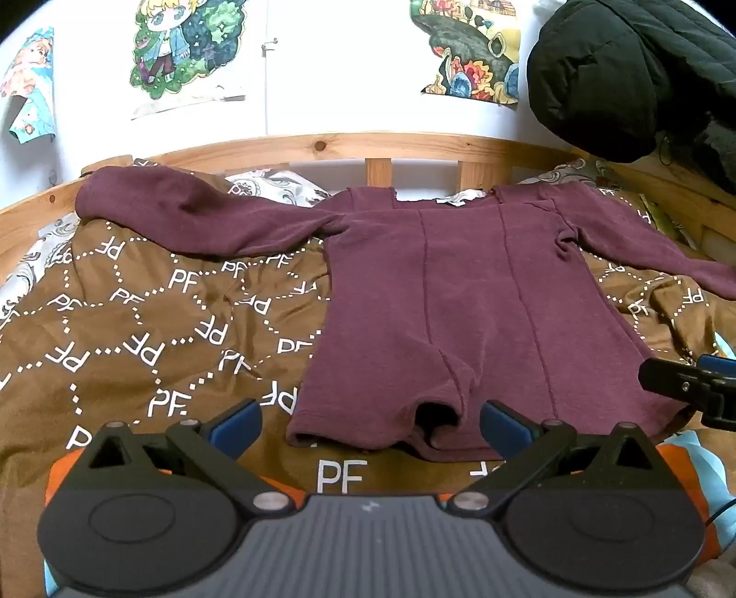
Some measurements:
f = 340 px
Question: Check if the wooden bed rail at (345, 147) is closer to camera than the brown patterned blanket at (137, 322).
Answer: no

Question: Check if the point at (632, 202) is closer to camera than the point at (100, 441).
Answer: no

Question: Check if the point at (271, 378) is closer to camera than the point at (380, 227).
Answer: yes

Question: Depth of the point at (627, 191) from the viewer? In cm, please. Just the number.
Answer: 45.8

